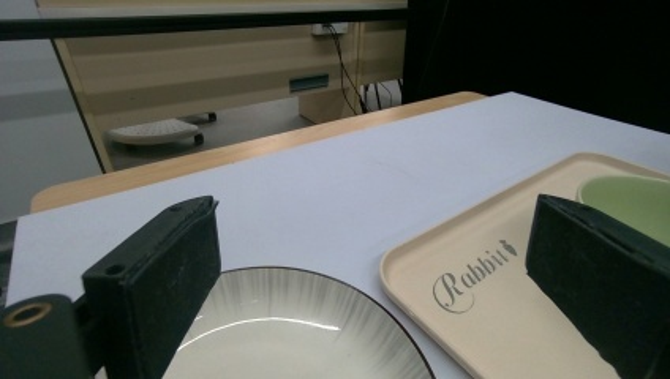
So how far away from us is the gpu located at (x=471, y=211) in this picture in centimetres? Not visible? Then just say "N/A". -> N/A
Locate the tray and estimate the distance from the camera (centimetres). Not visible? Then just say "N/A". -> (x=506, y=315), 23.2 cm
the depth at the plate located at (x=301, y=332) in centimetres? Not visible? Then just say "N/A". -> 21.0 cm
